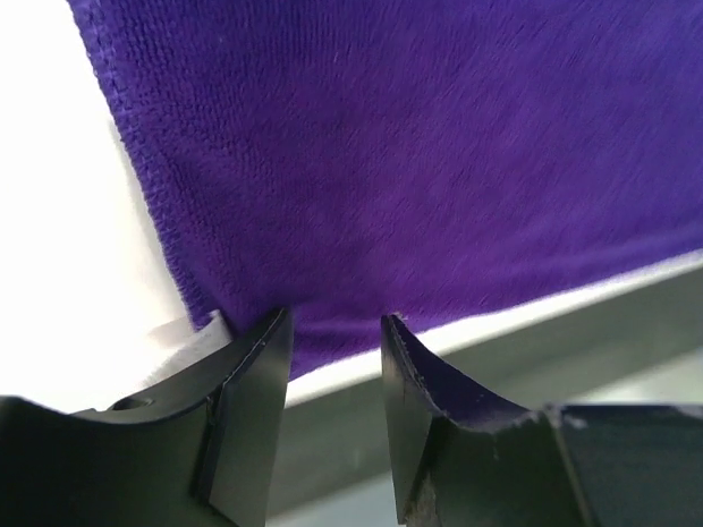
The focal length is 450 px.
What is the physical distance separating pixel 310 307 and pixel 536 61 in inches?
4.09

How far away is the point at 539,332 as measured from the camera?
0.232 meters

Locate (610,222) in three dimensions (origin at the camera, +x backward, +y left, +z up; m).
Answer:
(-0.191, -0.111, 0.017)

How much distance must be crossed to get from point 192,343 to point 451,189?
100mm

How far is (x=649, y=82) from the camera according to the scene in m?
0.149

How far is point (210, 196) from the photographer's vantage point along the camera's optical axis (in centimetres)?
11.6

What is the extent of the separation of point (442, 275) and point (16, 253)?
0.134 meters

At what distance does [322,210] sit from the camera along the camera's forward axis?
0.133m

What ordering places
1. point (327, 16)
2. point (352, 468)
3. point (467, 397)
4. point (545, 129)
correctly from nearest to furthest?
point (467, 397), point (327, 16), point (545, 129), point (352, 468)

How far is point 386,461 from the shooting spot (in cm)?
27.7

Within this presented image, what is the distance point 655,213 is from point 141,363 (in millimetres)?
219

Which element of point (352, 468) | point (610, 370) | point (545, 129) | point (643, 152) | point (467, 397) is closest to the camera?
point (467, 397)

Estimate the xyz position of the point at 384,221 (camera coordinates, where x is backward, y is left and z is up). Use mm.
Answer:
(-146, -11, 14)

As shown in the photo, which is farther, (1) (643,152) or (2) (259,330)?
(1) (643,152)

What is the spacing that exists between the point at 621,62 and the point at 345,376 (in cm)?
15.3

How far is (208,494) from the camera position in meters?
0.068

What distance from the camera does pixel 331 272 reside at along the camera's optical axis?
149 mm

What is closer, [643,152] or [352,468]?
[643,152]

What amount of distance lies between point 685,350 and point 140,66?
41.1cm

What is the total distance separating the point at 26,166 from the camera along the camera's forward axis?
0.306 ft

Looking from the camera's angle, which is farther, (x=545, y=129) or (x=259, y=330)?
(x=545, y=129)

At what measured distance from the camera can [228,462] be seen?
0.078m

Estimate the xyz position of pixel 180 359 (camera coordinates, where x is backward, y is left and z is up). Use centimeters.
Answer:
(-15.1, 5.8, -3.3)
